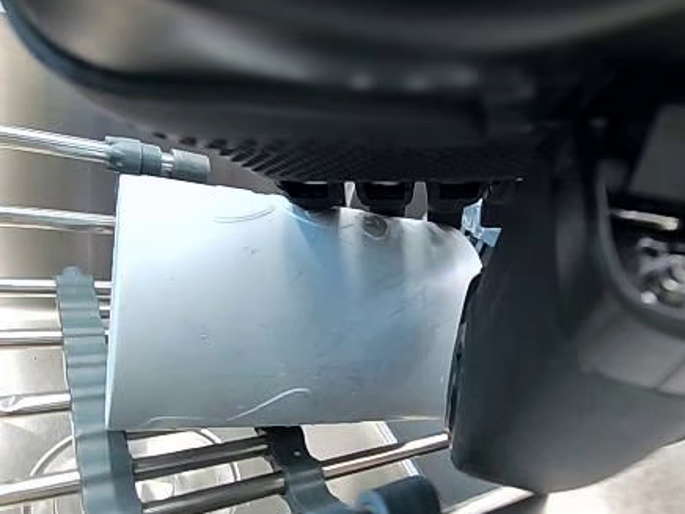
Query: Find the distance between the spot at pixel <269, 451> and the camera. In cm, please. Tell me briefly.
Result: It's about 10.6 cm away.
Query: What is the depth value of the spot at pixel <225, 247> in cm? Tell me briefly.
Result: I'd say 9.8 cm.
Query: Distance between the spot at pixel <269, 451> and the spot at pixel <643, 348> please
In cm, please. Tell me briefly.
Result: About 8.8 cm.
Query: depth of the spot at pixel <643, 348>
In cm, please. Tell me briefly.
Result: That's 4.1 cm.
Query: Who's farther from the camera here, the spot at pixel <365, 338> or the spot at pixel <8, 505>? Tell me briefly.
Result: That's the spot at pixel <8, 505>.
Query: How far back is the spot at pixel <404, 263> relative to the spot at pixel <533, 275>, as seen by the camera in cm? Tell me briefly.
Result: 6.4 cm behind.
